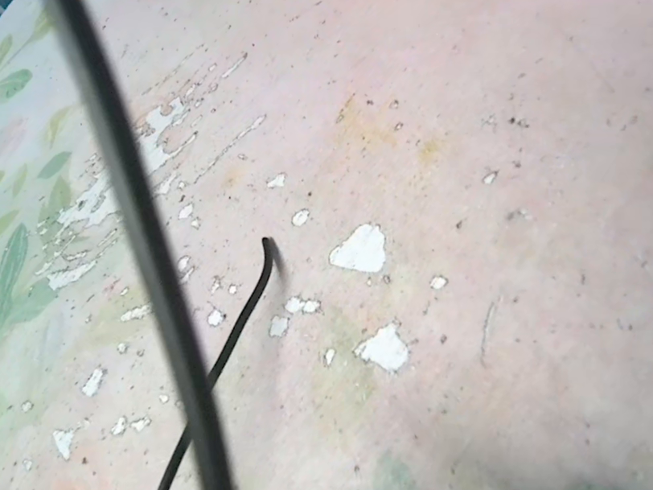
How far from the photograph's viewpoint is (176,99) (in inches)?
11.30

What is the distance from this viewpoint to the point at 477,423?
142mm

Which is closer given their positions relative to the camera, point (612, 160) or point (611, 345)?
point (611, 345)

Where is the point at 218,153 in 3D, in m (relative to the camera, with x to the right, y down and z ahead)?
(-0.049, -0.038, 0.249)

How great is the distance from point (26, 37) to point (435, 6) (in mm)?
368

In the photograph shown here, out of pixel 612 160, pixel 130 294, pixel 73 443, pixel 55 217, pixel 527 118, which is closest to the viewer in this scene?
pixel 612 160

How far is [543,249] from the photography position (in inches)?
6.08

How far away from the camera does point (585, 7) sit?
18.5cm

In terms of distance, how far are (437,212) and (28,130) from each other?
1.003ft

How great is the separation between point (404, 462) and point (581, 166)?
0.309ft

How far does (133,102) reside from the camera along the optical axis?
30.8 cm

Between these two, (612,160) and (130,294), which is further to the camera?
(130,294)

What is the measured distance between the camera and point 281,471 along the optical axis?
0.16 metres

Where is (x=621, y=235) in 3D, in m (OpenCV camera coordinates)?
(0.078, -0.002, 0.146)

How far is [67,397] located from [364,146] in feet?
0.52

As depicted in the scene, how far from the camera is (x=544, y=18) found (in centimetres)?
19.0

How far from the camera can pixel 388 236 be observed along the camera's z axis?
182 mm
